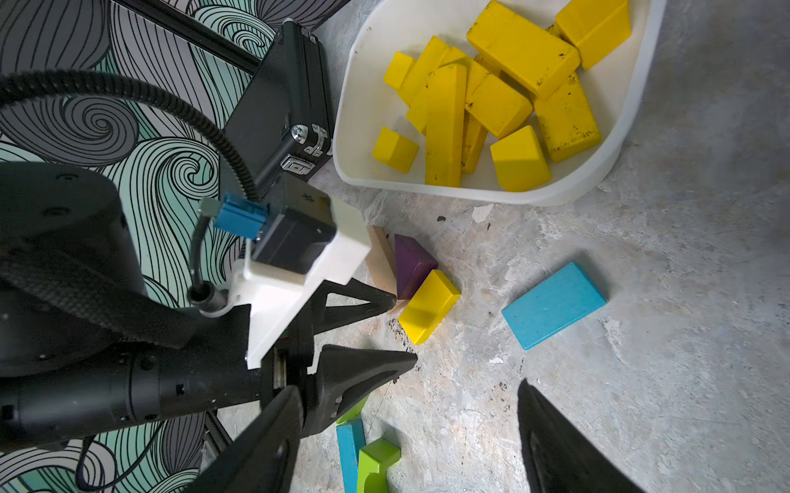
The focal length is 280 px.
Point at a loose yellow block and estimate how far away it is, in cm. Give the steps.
Position in the image: (430, 305)
Endpoints: (407, 334), (449, 279)
Size in the image = √((449 - 407)² + (334 - 279)²) = 69 px
Physical size ≈ 6.3 cm
Distance = focal length · physical size / size in the image = 280 · 6.3 / 69 = 25.6 cm
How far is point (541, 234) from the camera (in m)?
0.207
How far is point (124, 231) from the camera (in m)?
0.119
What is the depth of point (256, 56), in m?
0.631
